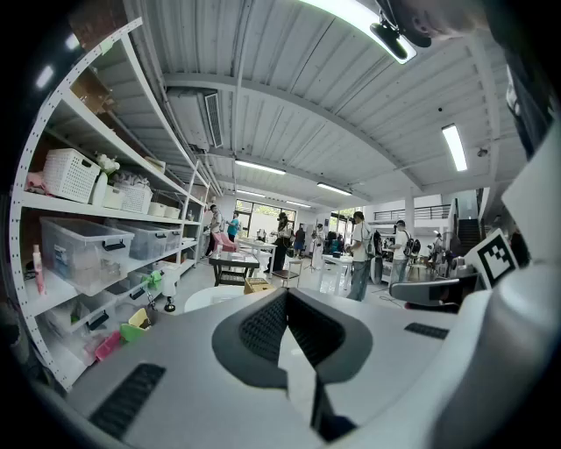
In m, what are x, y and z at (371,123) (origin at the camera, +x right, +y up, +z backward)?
(1.350, 1.544, -1.506)

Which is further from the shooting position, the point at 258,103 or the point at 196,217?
the point at 196,217

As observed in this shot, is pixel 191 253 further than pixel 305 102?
Yes

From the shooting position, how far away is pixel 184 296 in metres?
1.403

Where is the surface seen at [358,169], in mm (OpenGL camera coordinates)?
(1880, 1345, -2876)

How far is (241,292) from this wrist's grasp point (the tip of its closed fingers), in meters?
0.777

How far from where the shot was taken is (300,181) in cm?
417.3

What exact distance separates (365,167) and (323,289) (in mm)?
2942

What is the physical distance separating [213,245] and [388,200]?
5.598m

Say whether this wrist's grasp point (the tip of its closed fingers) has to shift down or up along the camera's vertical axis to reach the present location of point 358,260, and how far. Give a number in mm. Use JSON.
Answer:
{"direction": "down", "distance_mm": 547}

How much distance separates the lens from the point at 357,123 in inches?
62.58

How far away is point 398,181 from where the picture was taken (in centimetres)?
275.4

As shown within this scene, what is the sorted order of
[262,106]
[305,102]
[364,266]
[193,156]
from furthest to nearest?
[193,156] > [364,266] > [262,106] > [305,102]

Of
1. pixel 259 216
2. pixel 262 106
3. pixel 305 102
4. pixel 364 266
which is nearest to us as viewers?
pixel 305 102

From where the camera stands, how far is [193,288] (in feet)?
5.545

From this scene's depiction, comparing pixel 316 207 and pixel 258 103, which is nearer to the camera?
pixel 258 103

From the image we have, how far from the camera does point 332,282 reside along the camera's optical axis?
9.852ft

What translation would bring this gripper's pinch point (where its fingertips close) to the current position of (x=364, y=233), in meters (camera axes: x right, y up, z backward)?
(1.289, -0.100, -1.805)

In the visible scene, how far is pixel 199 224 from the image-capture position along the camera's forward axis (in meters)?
2.548

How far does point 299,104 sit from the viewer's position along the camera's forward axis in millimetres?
1341

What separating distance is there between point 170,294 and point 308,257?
4.555 meters

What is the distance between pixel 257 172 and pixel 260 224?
1.869 m

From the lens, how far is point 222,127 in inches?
81.26

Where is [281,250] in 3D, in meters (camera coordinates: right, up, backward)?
(-0.022, -0.650, -3.226)

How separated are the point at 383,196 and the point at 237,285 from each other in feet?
16.325

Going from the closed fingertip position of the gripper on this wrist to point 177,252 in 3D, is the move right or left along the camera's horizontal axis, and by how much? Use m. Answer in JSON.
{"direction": "left", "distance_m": 1.511}

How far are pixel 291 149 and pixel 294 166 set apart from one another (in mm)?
678
